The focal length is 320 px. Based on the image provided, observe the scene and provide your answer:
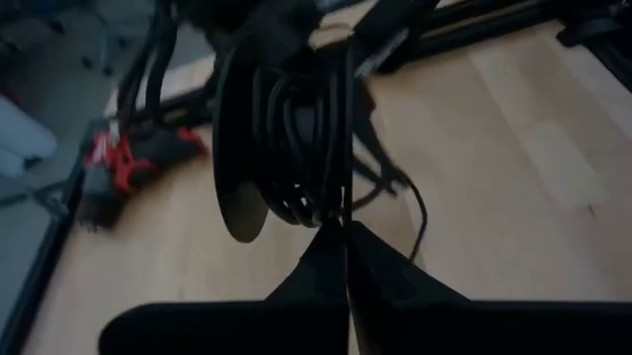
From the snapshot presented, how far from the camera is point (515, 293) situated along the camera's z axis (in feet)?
0.866

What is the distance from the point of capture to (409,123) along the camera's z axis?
1.282 feet

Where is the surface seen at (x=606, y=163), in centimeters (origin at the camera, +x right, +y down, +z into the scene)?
(27.2, -1.6, 29.8)

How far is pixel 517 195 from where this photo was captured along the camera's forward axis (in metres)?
0.306

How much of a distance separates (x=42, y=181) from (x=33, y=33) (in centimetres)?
247.9

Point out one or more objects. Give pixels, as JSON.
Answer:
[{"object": "cord", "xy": [297, 148]}]

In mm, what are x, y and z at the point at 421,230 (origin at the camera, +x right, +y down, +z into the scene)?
(102, 50, 317)

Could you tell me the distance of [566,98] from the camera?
13.64 inches

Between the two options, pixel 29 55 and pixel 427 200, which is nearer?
pixel 427 200

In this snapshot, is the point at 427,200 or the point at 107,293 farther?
the point at 107,293

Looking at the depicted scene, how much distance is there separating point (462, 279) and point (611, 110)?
0.781 ft

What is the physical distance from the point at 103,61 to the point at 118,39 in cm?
22.4

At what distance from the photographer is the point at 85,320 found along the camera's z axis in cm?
37.4

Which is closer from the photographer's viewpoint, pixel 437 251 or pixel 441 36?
pixel 437 251

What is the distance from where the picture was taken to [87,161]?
451 mm

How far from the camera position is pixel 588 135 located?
317 mm

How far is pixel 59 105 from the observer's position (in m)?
2.334

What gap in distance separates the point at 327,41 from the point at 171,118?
27.8 centimetres
